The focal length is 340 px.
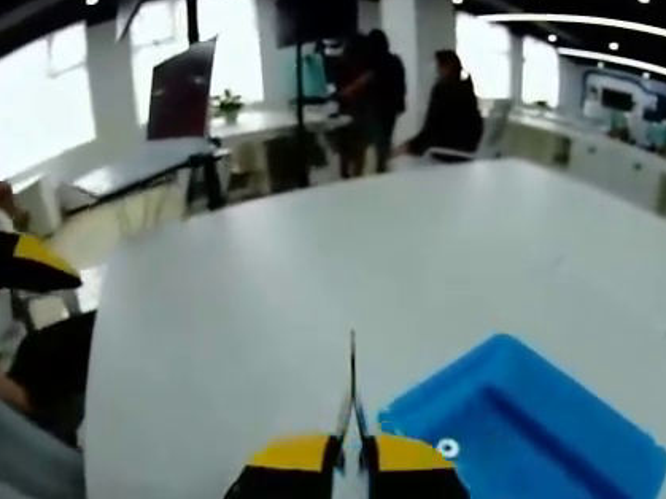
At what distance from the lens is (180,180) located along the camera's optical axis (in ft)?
7.134

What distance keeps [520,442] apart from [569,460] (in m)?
0.044

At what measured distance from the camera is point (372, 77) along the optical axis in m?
2.084

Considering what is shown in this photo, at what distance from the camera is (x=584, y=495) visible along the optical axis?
134mm

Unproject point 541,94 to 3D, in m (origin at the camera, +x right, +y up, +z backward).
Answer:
(3.441, 2.672, -4.434)

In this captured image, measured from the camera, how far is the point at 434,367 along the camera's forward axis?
27.0 cm

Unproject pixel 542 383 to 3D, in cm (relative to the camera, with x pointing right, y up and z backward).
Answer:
(14.9, -9.4, -19.1)

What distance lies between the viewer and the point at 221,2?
3094mm

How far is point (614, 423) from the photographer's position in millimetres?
138

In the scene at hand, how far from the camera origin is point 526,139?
2.866 metres

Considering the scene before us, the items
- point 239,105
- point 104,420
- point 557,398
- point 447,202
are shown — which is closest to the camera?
point 557,398

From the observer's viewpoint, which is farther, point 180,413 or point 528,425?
point 180,413

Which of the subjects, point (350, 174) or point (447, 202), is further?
point (350, 174)

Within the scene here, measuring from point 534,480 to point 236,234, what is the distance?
1.707ft

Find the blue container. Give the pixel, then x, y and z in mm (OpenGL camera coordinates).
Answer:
(550, 460), at (155, -149, -168)

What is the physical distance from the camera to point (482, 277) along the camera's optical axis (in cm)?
38.9

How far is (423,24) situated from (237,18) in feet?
7.155

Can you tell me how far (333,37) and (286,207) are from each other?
1343 millimetres
